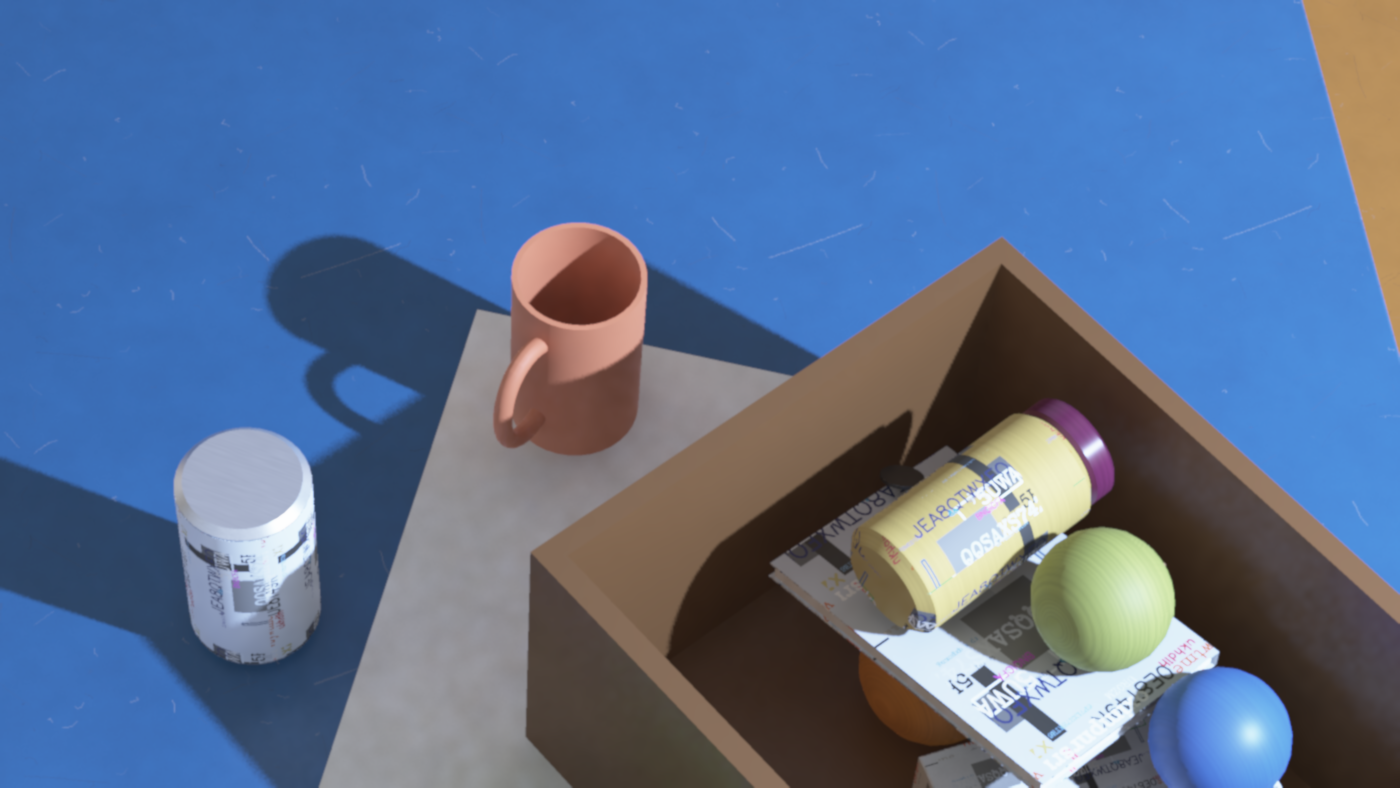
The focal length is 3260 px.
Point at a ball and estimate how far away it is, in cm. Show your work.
Pixel: (1219, 732)
Opposite edges: (1149, 727), (1290, 727)
Size in the image = 1290 - 1149 = 141 px
Real size ≈ 6.5 cm
Distance from the camera = focal length * real size / size in the image = 3260 * 6.5 / 141 = 150.3 cm
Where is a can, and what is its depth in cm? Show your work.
Pixel: (248, 544)
Opposite edges: (182, 551), (315, 540)
Size in the image = sqrt((315 - 182)^2 + (551 - 540)^2) = 133 px
Real size ≈ 6.4 cm
Distance from the camera = focal length * real size / size in the image = 3260 * 6.4 / 133 = 156.9 cm
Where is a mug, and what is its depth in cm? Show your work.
Pixel: (568, 364)
Opposite edges: (560, 453), (588, 224)
Size in the image = sqrt((588 - 560)^2 + (453 - 224)^2) = 231 px
Real size ≈ 12.7 cm
Distance from the camera = focal length * real size / size in the image = 3260 * 12.7 / 231 = 179.2 cm
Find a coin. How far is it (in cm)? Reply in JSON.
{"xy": [901, 476], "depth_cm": 163.5}
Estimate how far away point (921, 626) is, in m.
1.543
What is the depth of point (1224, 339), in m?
1.805
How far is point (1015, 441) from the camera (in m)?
1.560
